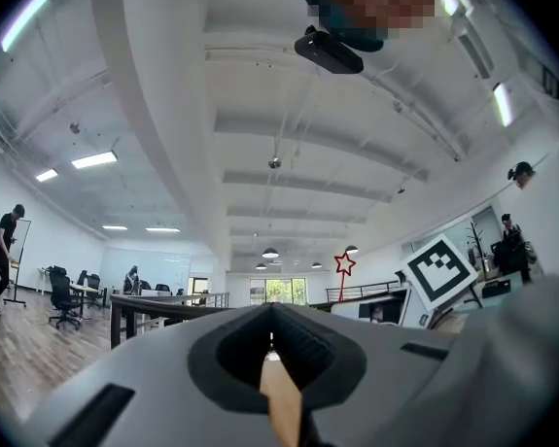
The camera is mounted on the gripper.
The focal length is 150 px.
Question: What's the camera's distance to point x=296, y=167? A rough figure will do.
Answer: It's about 340cm away.

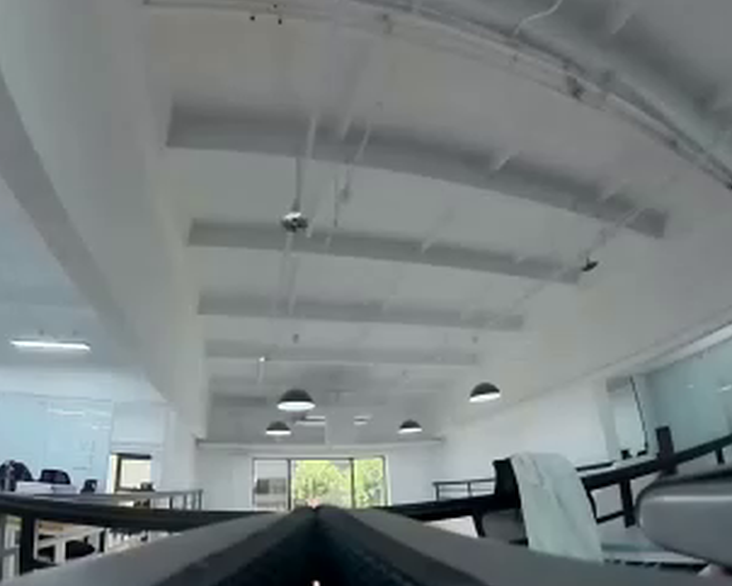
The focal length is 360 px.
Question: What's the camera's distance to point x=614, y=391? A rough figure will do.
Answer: It's about 604cm away.

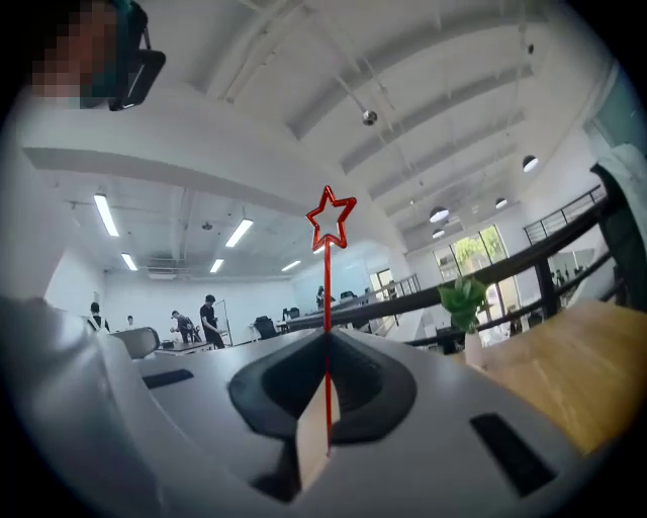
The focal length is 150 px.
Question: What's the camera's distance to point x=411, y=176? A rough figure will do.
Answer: It's about 370cm away.

